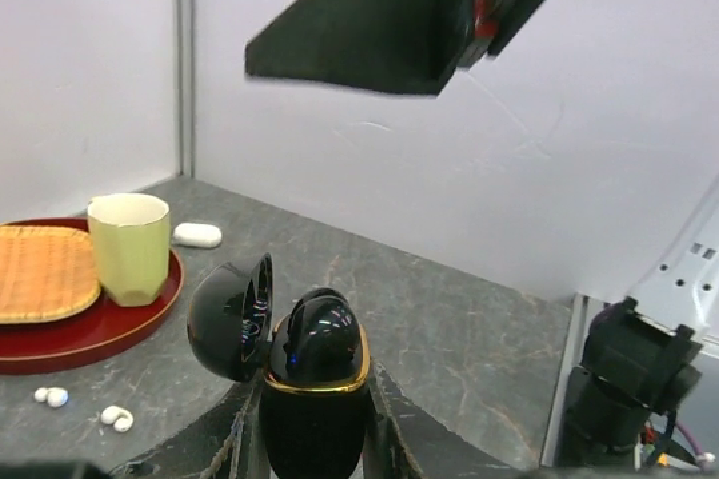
What size is the pale green cup along its longest edge?
Approx. 12.5 cm.
Do you think the glossy black bud or the pale green cup is closer to the camera?
The glossy black bud.
4 cm wide hole, the pale green cup pass or not
No.
Please report the distance between the lens and the black charging case.
Approx. 12.1 cm.
Any idea how far the black charging case @ x=314, y=430 is from the pale green cup @ x=131, y=247?
Approx. 47.8 cm.
